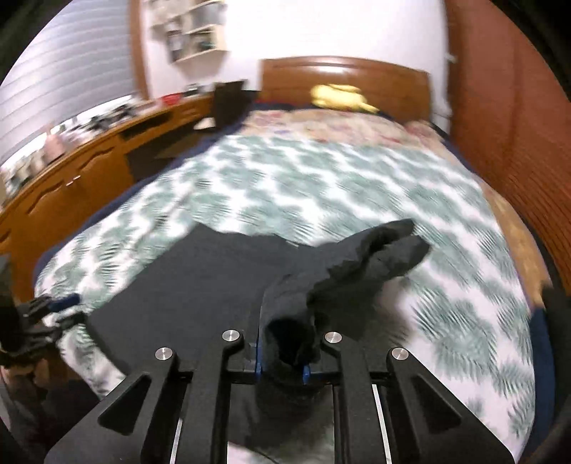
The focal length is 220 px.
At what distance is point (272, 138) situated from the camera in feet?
3.381

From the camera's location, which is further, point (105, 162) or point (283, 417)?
point (105, 162)

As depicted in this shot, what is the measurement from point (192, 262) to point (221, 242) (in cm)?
7.0

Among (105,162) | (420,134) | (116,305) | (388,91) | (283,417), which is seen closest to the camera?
(283,417)

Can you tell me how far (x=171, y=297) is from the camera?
332mm

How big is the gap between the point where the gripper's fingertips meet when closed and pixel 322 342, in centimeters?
5.4

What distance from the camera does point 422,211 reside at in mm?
492

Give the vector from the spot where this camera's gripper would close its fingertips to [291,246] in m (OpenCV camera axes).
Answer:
(0.020, -0.018, 0.289)

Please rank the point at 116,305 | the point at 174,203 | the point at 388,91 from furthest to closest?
the point at 388,91, the point at 174,203, the point at 116,305

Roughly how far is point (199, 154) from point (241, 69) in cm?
136.5

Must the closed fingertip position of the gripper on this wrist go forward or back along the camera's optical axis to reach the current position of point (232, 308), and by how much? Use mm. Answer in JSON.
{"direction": "forward", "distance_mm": 182}

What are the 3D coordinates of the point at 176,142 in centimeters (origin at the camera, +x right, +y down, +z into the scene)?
(-80.4, -74.0, 147.0)

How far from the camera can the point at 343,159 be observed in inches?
30.89

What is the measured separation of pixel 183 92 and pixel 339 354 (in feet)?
7.732

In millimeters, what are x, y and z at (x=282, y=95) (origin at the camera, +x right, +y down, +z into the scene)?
(26, -1186, 1577)

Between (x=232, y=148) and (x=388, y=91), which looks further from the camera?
(x=388, y=91)

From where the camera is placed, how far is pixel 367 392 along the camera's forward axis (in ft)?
0.164

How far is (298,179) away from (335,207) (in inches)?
7.17

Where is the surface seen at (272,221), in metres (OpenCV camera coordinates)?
(-0.018, -0.035, 0.509)

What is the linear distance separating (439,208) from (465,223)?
9.0 cm

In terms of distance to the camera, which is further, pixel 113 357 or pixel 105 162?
pixel 105 162

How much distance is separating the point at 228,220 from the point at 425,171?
693 millimetres

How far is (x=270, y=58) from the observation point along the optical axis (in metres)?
1.458

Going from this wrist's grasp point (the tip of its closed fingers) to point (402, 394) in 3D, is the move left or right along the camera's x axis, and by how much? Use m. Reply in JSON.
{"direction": "right", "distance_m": 0.037}

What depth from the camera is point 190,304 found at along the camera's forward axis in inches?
12.56

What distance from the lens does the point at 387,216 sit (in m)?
0.495

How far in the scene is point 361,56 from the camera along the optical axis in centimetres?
125.6
